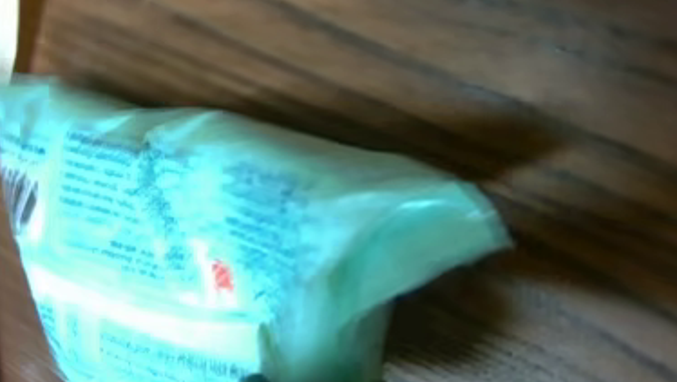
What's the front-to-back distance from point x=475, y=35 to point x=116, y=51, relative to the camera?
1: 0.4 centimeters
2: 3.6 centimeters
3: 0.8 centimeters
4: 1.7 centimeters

2: 3.6 centimeters

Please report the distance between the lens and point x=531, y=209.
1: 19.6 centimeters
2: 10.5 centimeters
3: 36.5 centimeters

2: 10.5 centimeters

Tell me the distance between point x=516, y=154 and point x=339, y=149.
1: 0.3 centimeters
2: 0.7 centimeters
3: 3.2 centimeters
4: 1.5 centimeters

3: 3.2 centimeters

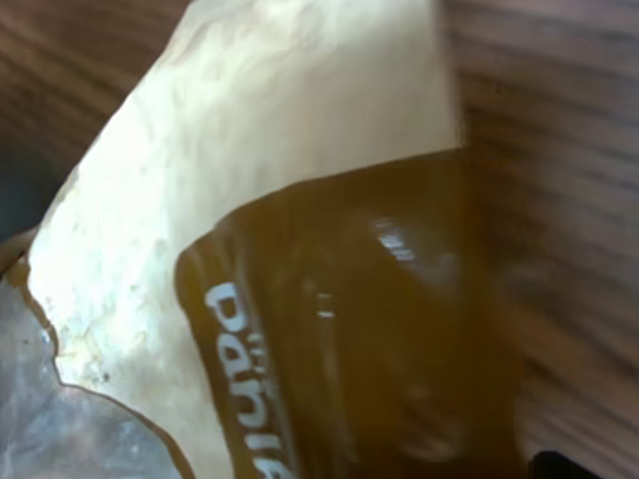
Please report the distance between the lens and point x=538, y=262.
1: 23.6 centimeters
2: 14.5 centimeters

2: 14.5 centimeters

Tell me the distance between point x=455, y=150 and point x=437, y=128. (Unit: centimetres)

0.7 centimeters.

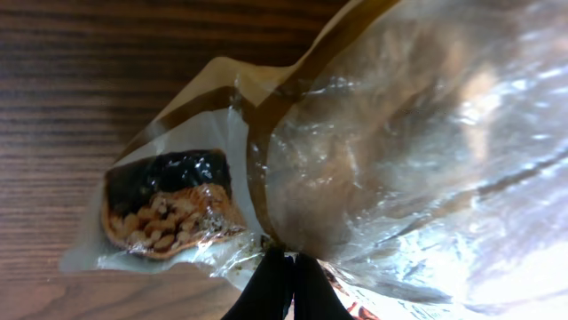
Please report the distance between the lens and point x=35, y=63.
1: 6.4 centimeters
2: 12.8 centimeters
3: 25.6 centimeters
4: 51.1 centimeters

1: 6.4 centimeters

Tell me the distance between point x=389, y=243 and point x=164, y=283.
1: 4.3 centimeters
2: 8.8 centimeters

2: 8.8 centimeters

